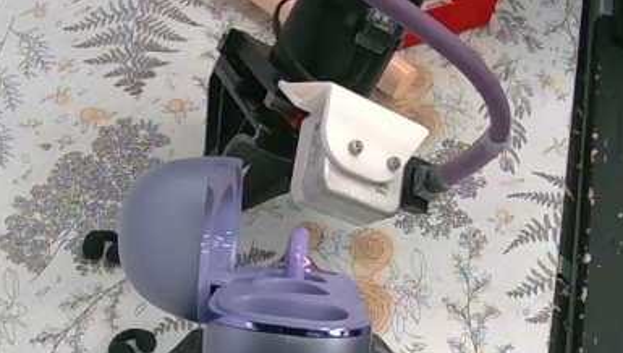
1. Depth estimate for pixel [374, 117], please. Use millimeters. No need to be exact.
288mm
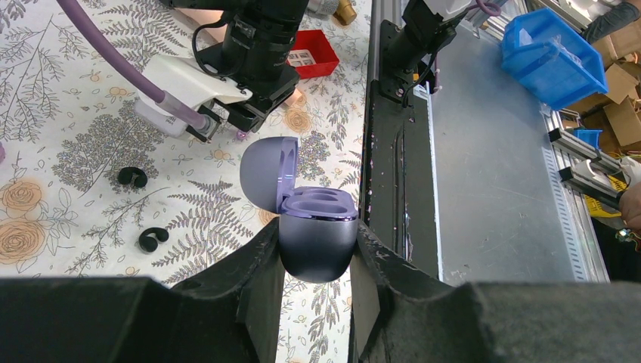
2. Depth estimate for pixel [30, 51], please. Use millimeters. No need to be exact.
341mm
